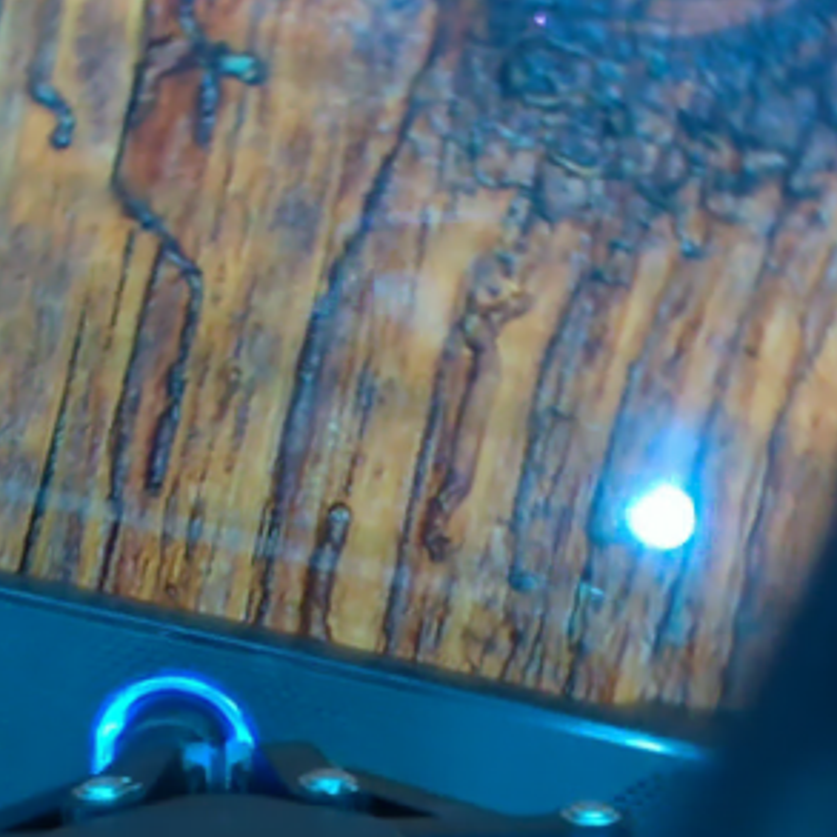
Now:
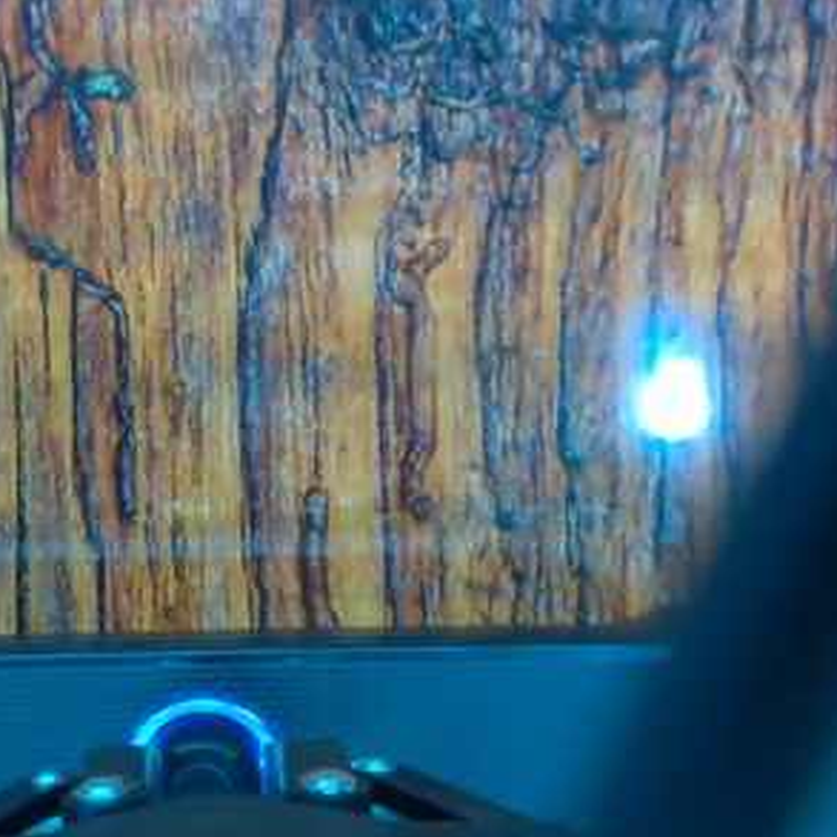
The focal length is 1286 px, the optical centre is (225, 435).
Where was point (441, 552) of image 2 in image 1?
[447, 595]
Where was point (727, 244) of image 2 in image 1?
[799, 367]
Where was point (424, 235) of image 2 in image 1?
[509, 286]
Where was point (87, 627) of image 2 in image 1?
[86, 582]
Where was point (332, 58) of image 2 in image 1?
[466, 95]
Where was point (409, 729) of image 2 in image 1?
[388, 752]
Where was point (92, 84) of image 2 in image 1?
[228, 61]
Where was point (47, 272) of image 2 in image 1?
[136, 232]
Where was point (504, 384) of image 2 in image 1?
[549, 448]
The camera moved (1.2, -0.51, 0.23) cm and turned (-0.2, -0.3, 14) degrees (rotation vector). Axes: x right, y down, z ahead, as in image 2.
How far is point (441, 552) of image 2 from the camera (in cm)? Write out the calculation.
Same point in image 1: (447, 595)
Lens distortion: small
Corrected for the turn = (447, 595) rotated by (0.2, 0.3, -14) degrees = (485, 531)
Disparity in x = 485 - 441 = 44 px
Pixels from centre = 485 - 225 = 260 px
Depth = (focal length * move right - pixels from centre * move ahead) / disparity = (1286 * 1.2 - 260 * 0.23) / 44 = (1543.2 - 59.8) / 44 = 1483.4 / 44 = 33.7 cm
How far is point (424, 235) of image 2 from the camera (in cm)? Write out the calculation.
Same point in image 1: (509, 286)
Lens distortion: small
Corrected for the turn = (509, 286) rotated by (0.2, 0.3, -14) degrees = (471, 216)
Disparity in x = 471 - 424 = 47 px
Pixels from centre = 471 - 225 = 246 px
Depth = (focal length * move right - pixels from centre * move ahead) / disparity = (1286 * 1.2 - 246 * 0.23) / 47 = (1543.2 - 56.58) / 47 = 1486.62 / 47 = 31.6 cm
